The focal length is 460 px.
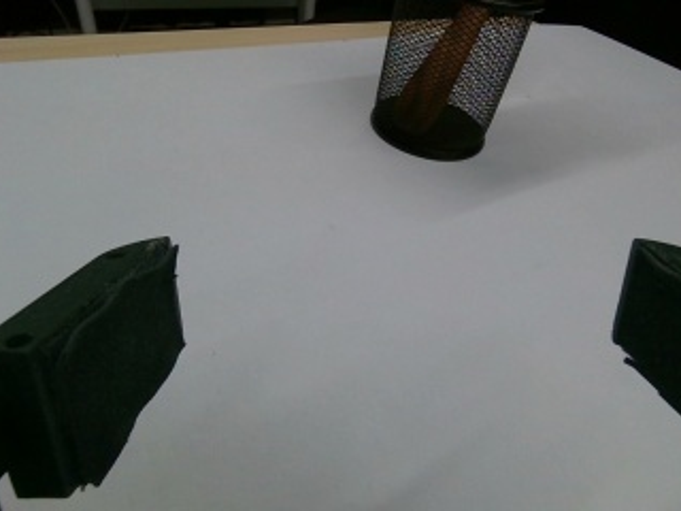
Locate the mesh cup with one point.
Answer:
(450, 73)

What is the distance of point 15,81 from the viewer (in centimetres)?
29.6

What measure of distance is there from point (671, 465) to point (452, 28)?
230mm

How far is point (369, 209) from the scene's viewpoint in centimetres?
25.5

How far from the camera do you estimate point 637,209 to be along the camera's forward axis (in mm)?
295

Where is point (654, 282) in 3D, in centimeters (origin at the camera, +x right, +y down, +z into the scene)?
(5.5, 0.5, 7.8)

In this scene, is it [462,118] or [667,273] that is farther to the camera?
[462,118]

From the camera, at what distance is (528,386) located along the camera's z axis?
18.5 cm

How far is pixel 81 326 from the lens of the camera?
63 millimetres

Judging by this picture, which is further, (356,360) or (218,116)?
(218,116)

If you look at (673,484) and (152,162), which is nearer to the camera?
(673,484)

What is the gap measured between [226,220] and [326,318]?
0.075m

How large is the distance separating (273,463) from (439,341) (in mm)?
84

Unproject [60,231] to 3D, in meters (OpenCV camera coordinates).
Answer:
(-0.124, -0.011, 0.212)

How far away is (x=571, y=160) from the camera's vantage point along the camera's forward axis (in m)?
0.332

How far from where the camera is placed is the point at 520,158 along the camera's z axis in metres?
0.323

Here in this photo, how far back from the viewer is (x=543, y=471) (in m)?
0.160

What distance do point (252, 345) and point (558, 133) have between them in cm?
30.8
